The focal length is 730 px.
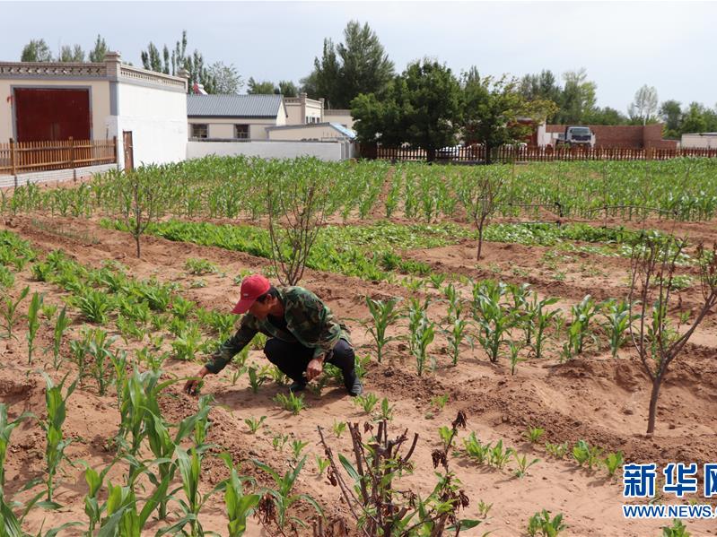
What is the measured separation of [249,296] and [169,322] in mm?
2804

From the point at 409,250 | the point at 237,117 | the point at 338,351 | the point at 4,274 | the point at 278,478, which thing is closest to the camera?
the point at 278,478

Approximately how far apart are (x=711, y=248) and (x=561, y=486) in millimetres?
9466

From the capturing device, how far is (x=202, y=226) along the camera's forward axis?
13.2 m

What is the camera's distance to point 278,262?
1061 cm

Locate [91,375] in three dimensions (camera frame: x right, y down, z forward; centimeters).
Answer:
(-215, 86, 588)

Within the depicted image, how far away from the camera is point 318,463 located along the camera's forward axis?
4.71m

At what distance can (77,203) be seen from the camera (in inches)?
587

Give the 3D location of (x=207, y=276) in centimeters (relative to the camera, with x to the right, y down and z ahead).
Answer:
(-205, 11, 995)

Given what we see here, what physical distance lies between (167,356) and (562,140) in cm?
5636

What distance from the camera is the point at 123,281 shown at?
8.72 m

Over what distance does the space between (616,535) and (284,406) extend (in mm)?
2634

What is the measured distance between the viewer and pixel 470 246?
1274cm

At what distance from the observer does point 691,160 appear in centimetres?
3896

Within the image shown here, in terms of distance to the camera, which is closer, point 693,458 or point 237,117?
point 693,458

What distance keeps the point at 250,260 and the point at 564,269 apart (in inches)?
185

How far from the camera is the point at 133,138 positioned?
2758cm

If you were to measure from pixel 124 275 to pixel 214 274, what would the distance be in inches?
50.1

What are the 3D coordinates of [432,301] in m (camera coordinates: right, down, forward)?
(0.90, 0.40, 8.83)

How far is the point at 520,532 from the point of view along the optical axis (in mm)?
4053

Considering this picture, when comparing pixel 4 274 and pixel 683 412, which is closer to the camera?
pixel 683 412

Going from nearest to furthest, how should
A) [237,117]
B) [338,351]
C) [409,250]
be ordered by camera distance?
1. [338,351]
2. [409,250]
3. [237,117]

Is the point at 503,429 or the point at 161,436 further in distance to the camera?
the point at 503,429
